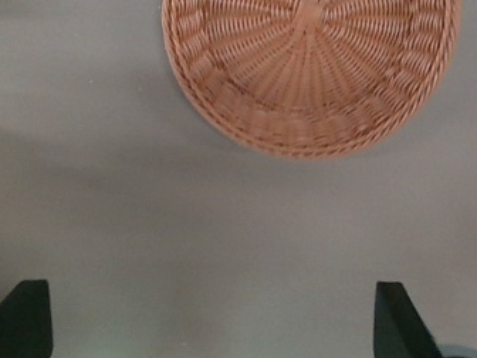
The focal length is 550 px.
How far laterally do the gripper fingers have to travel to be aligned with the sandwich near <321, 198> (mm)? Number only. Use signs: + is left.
not in view
Can the camera see the basket right now? Write 1 for yes and 0 for no.
1
